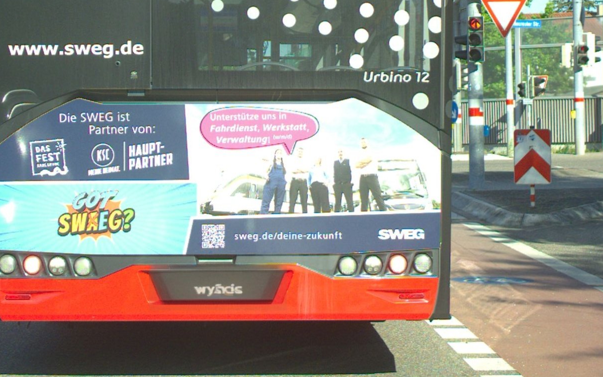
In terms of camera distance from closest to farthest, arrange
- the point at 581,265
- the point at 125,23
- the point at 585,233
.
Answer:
the point at 125,23 < the point at 581,265 < the point at 585,233

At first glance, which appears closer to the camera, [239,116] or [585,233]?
[239,116]

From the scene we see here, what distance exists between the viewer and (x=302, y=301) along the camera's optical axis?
910 centimetres

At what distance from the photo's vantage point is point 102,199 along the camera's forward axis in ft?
29.6

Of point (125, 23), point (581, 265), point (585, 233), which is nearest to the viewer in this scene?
point (125, 23)

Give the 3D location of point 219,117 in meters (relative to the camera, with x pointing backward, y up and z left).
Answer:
(-9.01, 0.37, 0.44)

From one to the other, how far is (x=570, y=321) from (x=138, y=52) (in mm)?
4964

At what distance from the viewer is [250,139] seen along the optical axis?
369 inches

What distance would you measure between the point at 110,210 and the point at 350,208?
127 centimetres

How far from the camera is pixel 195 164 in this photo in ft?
29.7

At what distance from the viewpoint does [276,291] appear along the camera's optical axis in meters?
9.22

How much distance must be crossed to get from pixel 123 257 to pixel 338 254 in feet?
3.75

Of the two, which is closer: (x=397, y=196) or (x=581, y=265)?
(x=397, y=196)

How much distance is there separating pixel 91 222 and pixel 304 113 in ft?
4.16

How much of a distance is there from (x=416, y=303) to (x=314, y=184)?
2.77 feet

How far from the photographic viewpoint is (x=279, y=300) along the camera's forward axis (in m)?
9.08

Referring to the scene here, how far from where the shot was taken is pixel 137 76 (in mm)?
8964

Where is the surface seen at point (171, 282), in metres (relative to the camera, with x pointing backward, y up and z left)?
(-9.11, -0.49, 0.69)

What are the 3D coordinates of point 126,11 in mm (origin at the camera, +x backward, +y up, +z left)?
(-8941, 919, 917)

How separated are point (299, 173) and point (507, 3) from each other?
22173mm

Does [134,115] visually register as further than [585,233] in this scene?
No

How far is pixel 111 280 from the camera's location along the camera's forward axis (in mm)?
8981

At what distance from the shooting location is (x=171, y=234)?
905 cm
